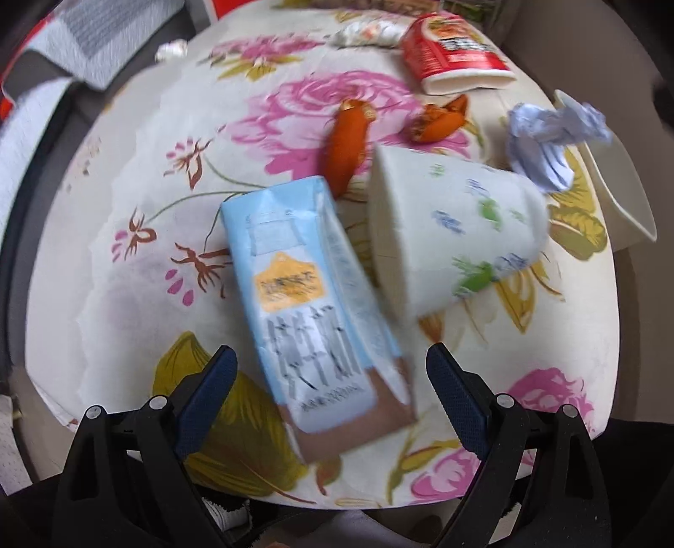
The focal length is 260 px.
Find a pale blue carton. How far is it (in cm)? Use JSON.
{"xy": [314, 304], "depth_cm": 10.3}
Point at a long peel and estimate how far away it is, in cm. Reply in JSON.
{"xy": [347, 141], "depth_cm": 13.7}
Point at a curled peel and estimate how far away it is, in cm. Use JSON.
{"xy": [438, 120], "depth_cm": 13.9}
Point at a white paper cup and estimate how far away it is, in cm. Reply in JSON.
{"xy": [456, 227], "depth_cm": 8.8}
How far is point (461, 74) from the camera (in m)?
0.142
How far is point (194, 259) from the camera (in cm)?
13.6
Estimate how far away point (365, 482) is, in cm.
10.7
